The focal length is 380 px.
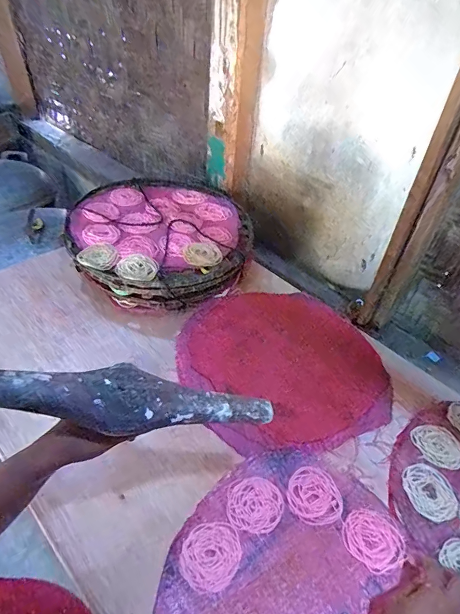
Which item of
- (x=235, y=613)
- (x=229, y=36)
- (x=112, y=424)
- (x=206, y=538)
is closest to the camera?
(x=112, y=424)

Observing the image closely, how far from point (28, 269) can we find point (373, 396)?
78.7 centimetres

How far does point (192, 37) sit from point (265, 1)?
34.9 centimetres

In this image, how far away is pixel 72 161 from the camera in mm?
1886

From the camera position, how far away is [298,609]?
454mm

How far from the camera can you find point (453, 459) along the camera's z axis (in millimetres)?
598

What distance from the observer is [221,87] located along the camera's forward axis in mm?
900

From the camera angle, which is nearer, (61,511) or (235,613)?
(235,613)

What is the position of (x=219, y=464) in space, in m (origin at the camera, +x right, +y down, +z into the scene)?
(-0.016, 0.241, 0.579)

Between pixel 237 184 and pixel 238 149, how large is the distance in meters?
0.102

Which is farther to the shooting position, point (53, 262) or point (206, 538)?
point (53, 262)

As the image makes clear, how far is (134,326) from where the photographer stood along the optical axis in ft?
2.536

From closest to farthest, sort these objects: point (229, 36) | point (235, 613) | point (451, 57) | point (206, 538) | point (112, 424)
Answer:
point (112, 424) < point (235, 613) < point (206, 538) < point (451, 57) < point (229, 36)

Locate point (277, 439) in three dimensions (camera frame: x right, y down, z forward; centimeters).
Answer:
(7.6, 21.2, 60.6)

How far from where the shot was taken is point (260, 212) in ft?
3.614

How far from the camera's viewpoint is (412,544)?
508 millimetres

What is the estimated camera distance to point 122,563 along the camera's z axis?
48.4 cm

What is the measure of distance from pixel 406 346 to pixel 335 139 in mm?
513

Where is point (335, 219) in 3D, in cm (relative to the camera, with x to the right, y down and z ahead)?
(25.9, -21.3, 92.3)

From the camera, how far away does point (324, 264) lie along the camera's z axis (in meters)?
1.014

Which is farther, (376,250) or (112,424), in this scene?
(376,250)

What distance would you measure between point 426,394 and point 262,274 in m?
0.425

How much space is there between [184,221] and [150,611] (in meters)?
0.704
